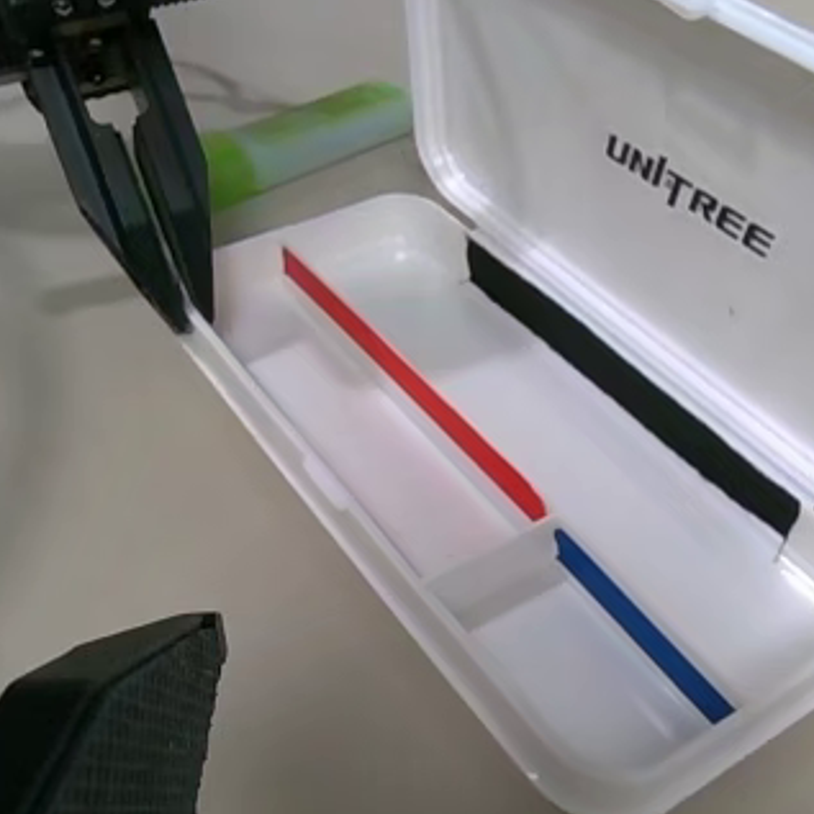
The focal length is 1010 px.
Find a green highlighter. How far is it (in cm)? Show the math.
Position in the image: (324, 132)
Opposite edges: (292, 109), (316, 168)
Apparent size = √((316 − 292)² + (168 − 109)²) = 64 px
True size ≈ 2.2 cm
Distance from the camera = focal length × true size / apparent size = 1010 × 2.2 / 64 = 34.7 cm
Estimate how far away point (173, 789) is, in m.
0.09
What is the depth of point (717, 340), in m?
0.25
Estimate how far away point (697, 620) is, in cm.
22.9
